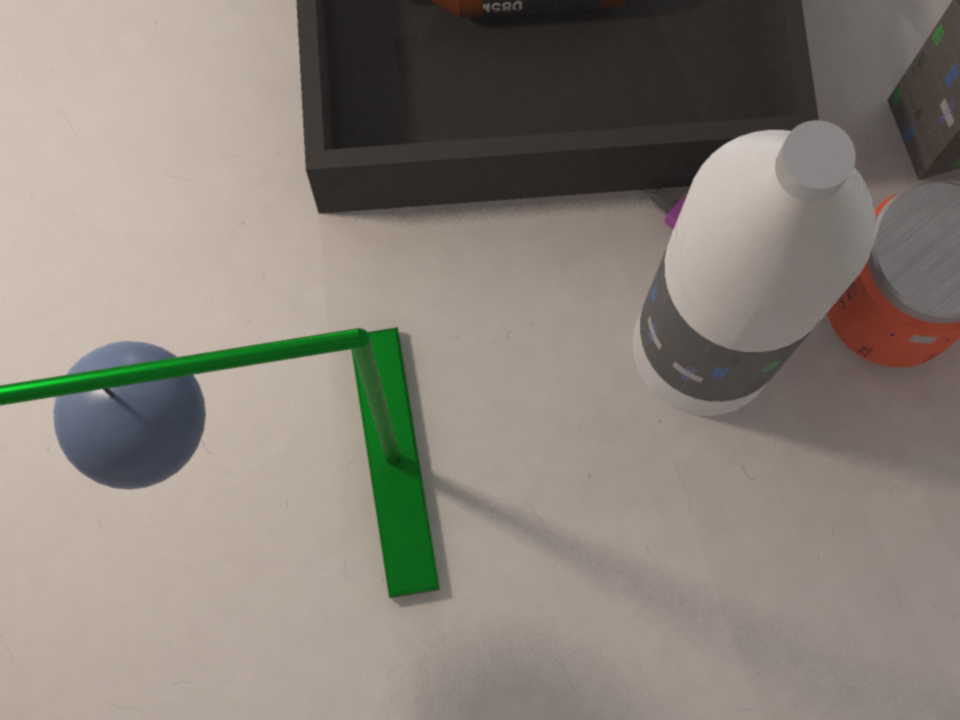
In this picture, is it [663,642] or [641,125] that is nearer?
[663,642]

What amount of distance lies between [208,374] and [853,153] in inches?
17.51

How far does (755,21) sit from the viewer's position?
964 mm

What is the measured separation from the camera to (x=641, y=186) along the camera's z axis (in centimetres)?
93.3

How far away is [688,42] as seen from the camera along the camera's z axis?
0.96m

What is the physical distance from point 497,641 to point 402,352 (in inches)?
7.22

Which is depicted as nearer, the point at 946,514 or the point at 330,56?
the point at 946,514

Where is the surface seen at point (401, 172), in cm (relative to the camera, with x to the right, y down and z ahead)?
(-4.6, -11.0, 87.7)

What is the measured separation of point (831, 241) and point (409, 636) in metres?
0.36

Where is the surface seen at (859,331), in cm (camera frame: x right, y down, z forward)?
(22.3, -1.7, 87.7)

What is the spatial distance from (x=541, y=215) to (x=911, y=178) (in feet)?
0.77

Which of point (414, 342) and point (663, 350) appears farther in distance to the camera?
point (414, 342)

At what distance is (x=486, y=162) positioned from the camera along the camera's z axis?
2.863 feet

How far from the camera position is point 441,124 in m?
0.94

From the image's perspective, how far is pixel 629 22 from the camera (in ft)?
3.16

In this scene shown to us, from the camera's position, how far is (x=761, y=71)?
95.6 cm

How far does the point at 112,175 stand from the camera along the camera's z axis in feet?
3.08
